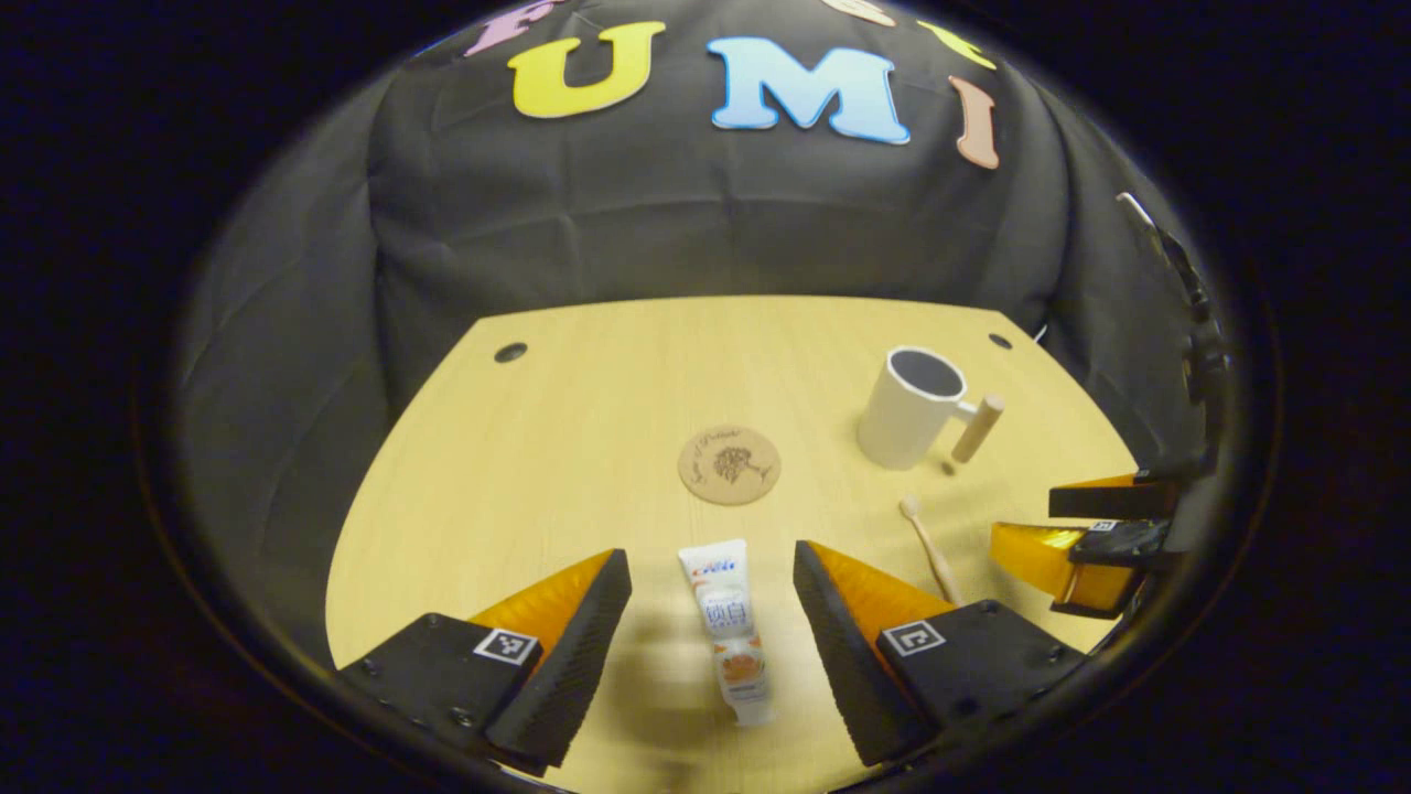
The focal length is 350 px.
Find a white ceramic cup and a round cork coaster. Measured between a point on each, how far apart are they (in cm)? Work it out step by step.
White ceramic cup: at (923, 398), depth ≈ 25.7 cm
Round cork coaster: at (728, 464), depth ≈ 33.0 cm
Offset in the image plane ≈ 17.7 cm
Depth offset = 33.0 − 25.7 = 7.3 cm
Straight-line distance = √(offset in the image plane² + depth offset²) = √(17.7² + 7.3²) = 19.1 cm
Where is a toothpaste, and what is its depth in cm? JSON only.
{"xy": [712, 564], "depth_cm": 24.0}
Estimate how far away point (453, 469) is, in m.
0.317
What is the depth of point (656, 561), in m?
0.254
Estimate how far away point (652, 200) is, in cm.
66.8
